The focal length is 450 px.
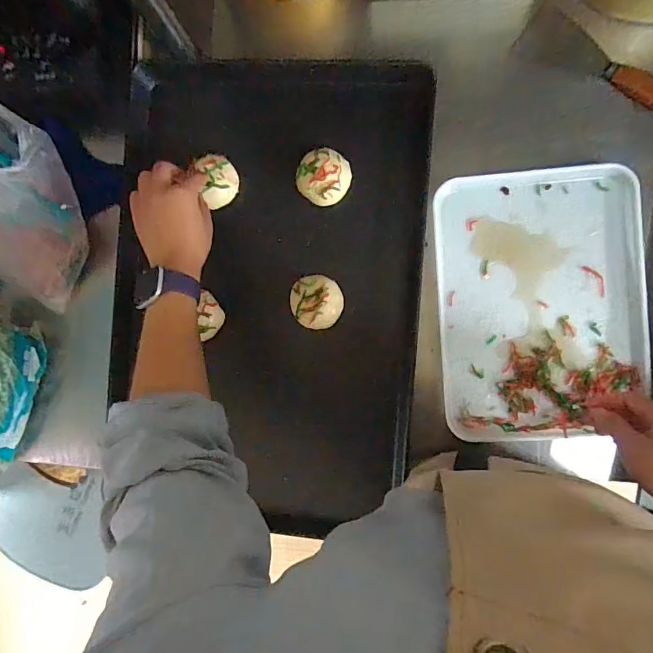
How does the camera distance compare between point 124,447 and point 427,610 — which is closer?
point 427,610

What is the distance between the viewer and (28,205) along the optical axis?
455mm

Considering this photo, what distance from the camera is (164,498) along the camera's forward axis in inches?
11.58

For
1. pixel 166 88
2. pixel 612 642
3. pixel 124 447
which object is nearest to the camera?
pixel 612 642

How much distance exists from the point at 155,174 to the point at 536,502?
48.1 centimetres

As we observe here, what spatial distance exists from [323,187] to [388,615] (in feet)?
1.54

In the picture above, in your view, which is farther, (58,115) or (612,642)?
(58,115)

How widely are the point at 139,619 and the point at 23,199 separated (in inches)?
16.47

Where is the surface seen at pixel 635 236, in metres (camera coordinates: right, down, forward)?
(0.366, -0.106, 0.534)

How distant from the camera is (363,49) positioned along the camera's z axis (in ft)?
2.06

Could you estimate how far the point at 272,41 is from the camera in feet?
2.11

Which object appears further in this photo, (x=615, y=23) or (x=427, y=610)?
(x=615, y=23)

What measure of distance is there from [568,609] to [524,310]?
419mm

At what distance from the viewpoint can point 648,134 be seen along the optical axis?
1.708 ft

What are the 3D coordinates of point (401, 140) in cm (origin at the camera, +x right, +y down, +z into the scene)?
(9.4, -23.3, 56.4)

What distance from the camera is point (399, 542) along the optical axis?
0.26 meters

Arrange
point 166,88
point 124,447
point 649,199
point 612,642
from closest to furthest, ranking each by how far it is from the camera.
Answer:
point 612,642 → point 124,447 → point 649,199 → point 166,88

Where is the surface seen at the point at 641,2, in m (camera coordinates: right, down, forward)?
(0.372, -0.382, 0.535)

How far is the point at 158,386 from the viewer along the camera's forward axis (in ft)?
1.33

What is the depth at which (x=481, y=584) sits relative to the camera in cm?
20.5

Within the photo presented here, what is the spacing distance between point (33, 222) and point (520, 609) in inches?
20.89

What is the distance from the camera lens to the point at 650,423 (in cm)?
42.9

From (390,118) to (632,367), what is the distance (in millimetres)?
420
